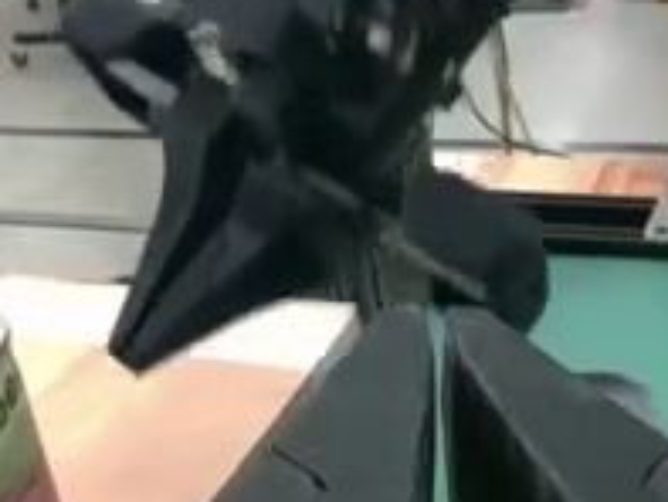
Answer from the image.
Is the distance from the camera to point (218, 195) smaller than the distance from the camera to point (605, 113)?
Yep.
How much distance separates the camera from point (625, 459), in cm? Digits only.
7.3
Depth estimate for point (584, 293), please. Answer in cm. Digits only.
74.1
